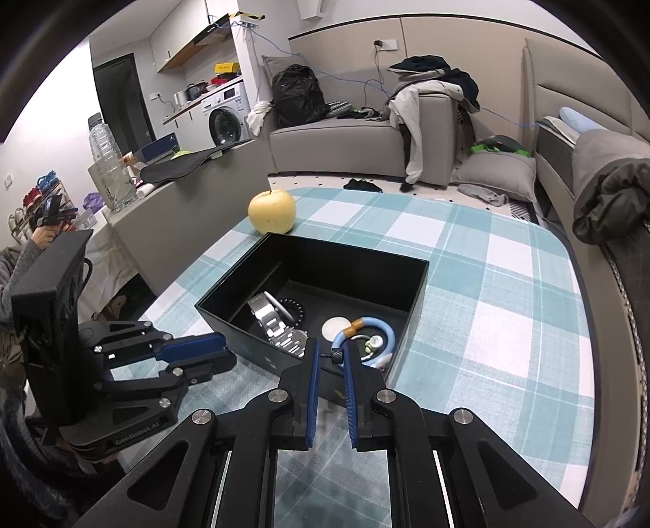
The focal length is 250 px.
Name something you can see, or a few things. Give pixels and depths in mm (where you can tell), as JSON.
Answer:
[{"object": "yellow apple", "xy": [272, 211], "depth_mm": 351}, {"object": "open black box", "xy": [419, 280]}, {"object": "silver watch", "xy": [276, 325], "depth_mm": 232}, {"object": "white disc", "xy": [336, 326], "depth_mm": 246}, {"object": "blue bangle", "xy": [366, 335]}, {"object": "teal checked tablecloth", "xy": [508, 325], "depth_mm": 213}]

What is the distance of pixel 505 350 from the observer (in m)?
0.195

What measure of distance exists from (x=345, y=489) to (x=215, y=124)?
2.507 m

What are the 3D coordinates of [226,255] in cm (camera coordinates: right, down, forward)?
(-17.4, -4.3, 38.5)

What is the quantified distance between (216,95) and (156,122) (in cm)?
148.3

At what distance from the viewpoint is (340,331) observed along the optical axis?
23.2 cm

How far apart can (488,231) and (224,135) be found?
2380 millimetres

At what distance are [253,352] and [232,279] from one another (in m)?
0.078

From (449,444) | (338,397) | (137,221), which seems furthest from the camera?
(137,221)

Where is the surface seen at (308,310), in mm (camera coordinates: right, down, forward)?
(-26, 31, 271)

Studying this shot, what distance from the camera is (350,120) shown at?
1.254 metres

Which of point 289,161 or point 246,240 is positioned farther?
point 289,161

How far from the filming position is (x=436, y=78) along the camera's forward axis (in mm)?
860

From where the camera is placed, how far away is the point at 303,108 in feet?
4.285

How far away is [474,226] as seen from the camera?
1.128ft

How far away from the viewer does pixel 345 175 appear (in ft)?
4.836

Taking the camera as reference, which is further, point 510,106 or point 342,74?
point 342,74

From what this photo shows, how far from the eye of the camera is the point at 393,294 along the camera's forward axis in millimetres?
240
